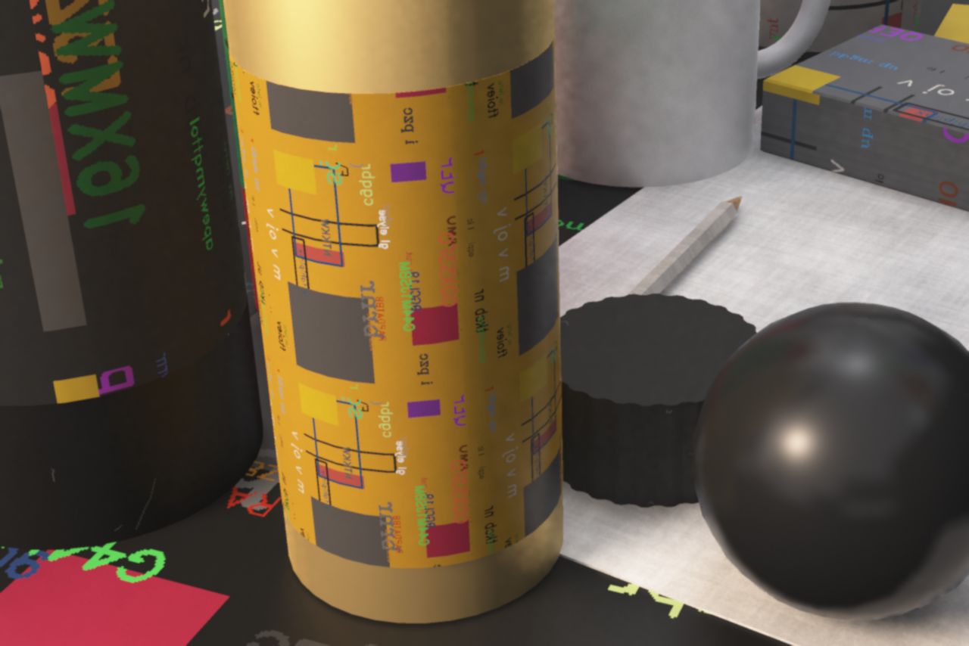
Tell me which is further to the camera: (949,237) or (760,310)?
(949,237)

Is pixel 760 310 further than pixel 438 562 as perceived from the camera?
Yes

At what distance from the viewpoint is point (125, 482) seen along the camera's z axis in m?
0.38

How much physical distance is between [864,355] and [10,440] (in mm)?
190

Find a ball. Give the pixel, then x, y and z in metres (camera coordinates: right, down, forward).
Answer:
[841,461], at (0.068, 0.026, 0.312)

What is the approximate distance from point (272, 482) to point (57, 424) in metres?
0.06

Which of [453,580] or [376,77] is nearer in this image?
[376,77]

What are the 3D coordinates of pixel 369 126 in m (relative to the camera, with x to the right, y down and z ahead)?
(-0.021, -0.036, 0.299)

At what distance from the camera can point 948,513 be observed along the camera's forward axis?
1.031ft

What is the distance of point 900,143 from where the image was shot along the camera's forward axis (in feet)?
1.75

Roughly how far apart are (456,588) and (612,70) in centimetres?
23.7

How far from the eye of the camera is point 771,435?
319 mm

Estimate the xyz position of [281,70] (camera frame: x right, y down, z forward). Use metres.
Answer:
(-0.037, -0.047, 0.300)

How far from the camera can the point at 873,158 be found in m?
0.54

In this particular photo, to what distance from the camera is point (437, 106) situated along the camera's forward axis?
0.30 metres

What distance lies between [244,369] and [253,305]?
8.9 centimetres

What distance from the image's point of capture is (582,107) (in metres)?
0.55

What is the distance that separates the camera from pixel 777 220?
0.53 meters
